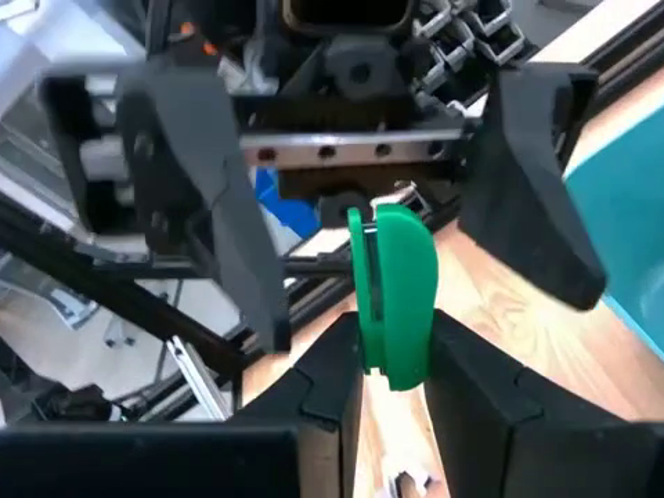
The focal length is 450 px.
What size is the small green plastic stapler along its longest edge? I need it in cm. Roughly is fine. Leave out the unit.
4
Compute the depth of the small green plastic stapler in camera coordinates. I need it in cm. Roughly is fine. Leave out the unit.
9
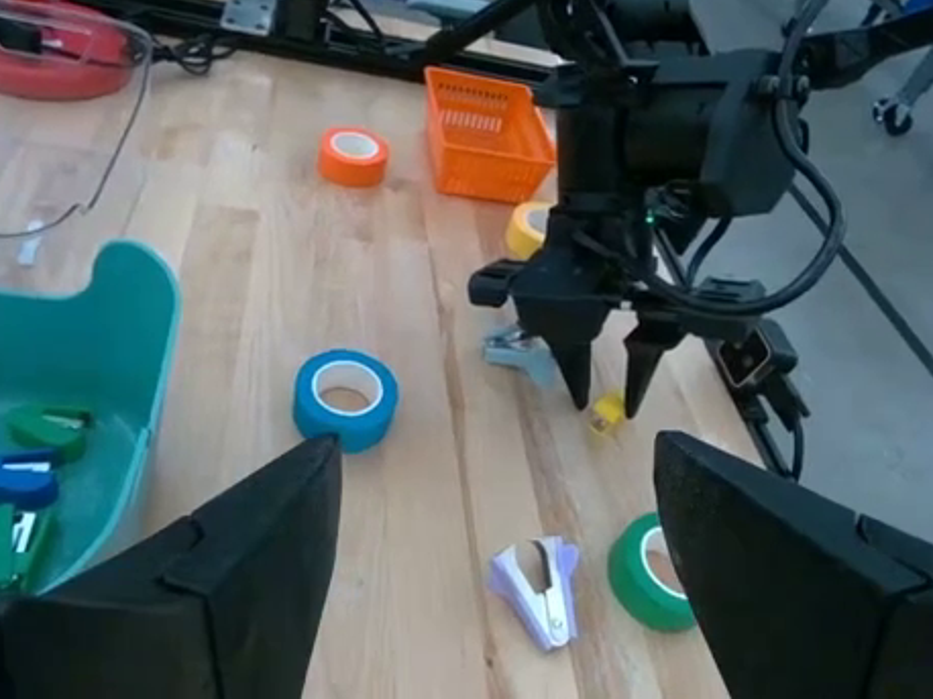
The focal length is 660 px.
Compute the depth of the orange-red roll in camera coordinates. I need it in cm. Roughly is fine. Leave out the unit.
57
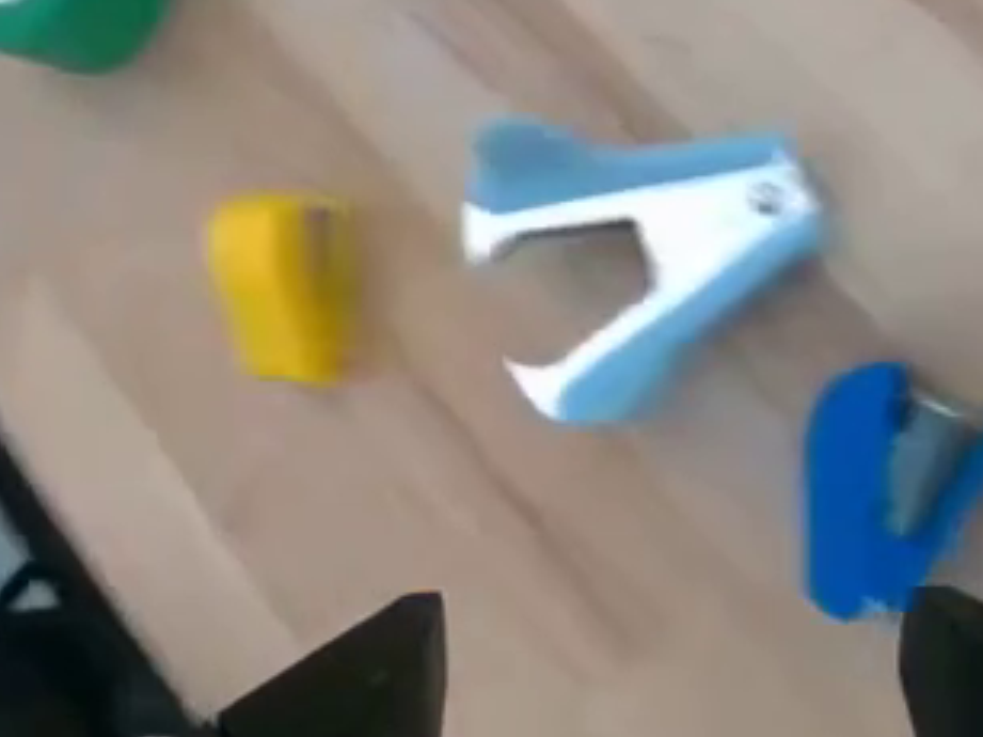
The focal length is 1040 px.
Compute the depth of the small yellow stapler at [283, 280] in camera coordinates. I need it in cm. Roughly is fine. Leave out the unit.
20
